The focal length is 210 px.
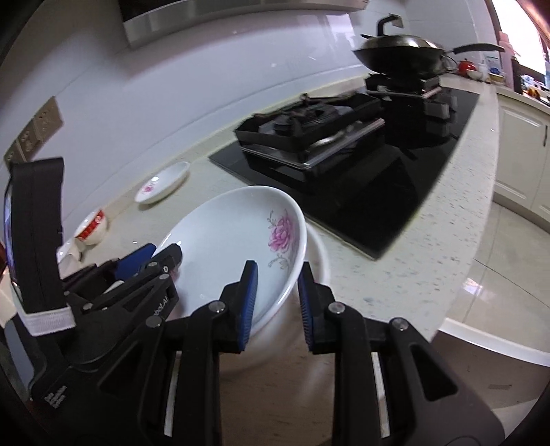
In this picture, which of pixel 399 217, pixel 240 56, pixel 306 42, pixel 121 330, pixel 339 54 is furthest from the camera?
pixel 339 54

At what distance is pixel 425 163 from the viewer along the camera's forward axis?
0.673ft

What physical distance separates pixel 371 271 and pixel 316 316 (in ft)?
0.276

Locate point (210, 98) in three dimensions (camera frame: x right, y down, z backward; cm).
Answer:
(-17.4, -31.1, -48.0)

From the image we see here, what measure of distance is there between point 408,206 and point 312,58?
0.671m

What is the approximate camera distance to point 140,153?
43.8cm

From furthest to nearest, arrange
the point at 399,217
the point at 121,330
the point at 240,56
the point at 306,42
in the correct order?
the point at 306,42
the point at 240,56
the point at 399,217
the point at 121,330

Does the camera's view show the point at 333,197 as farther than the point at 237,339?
Yes

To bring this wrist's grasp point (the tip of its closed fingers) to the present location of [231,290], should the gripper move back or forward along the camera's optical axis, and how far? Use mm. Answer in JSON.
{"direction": "back", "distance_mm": 36}

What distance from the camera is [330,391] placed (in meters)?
0.087

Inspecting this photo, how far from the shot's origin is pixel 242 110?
21.30 inches

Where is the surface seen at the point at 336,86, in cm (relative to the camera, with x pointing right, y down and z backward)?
(22.2, -48.6, -66.1)

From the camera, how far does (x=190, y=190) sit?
370mm

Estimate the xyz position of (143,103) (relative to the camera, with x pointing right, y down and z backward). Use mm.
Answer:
(-326, -278, -388)

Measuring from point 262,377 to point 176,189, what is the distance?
39.0cm

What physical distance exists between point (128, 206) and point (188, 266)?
429 mm

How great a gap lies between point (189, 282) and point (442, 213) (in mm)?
229

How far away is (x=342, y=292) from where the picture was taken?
0.137 m

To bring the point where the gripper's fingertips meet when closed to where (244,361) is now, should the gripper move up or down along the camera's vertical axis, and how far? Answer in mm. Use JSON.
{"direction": "down", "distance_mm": 59}

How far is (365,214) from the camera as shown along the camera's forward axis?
181mm

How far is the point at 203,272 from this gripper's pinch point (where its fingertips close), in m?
0.068

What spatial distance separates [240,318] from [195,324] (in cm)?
1.8

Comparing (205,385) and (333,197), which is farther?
(333,197)

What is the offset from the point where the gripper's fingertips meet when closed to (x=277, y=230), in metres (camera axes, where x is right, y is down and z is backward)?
(0.000, -0.027, -0.019)

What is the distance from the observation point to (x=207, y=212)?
18.5 centimetres

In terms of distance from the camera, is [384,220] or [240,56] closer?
[384,220]

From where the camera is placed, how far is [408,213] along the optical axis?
0.536 feet
